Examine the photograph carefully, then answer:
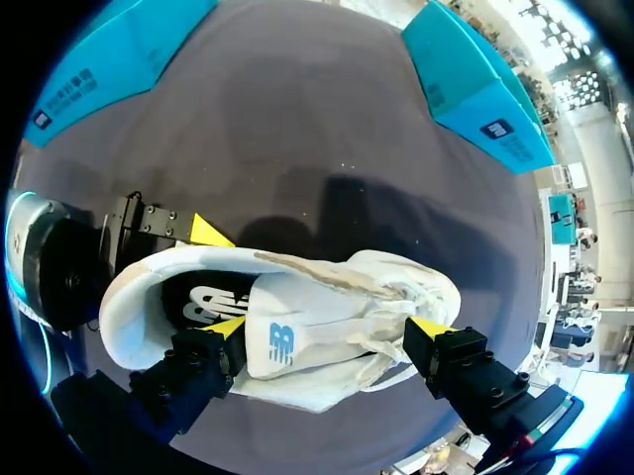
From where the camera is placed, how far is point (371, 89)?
22.4 cm

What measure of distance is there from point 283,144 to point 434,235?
0.675ft

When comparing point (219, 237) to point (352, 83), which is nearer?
point (219, 237)

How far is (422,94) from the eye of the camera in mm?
258

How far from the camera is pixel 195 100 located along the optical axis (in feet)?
0.50

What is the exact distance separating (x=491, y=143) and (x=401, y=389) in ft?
1.47

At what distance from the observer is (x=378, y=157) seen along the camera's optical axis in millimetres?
220

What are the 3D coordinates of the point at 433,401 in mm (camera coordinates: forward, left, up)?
(245, -173, -268)

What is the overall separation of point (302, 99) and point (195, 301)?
22.4 cm

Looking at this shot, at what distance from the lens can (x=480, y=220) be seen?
285mm

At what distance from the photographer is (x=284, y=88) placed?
0.19 metres

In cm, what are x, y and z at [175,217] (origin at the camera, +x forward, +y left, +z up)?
(11.9, 11.1, 1.9)

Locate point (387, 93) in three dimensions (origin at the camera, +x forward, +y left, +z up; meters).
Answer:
(0.233, -0.081, 0.213)

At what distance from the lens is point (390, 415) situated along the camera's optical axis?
21.6 centimetres

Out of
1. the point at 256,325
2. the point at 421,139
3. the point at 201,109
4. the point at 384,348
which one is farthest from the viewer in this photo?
the point at 421,139

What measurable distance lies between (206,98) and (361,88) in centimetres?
19.2

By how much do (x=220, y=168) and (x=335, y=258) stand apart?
13.9 centimetres

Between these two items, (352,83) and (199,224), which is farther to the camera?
(352,83)

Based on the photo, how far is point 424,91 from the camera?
259 mm

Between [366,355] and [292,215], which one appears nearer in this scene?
[366,355]

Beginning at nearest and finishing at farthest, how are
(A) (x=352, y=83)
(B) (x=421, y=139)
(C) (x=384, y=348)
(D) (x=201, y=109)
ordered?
(C) (x=384, y=348), (D) (x=201, y=109), (A) (x=352, y=83), (B) (x=421, y=139)

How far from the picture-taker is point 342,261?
7.88 inches

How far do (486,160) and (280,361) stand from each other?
46.6 cm
